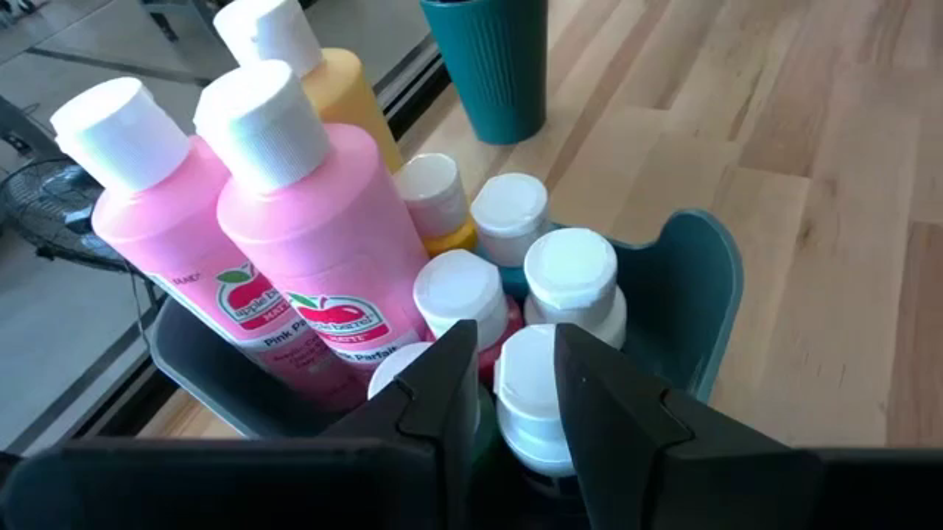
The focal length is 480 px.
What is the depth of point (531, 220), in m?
0.157
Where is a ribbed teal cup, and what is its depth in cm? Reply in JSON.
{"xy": [489, 31], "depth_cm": 27.1}
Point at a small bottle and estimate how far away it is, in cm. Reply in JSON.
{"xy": [313, 214], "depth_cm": 12.3}
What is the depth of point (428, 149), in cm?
36.3
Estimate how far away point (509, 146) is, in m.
0.344
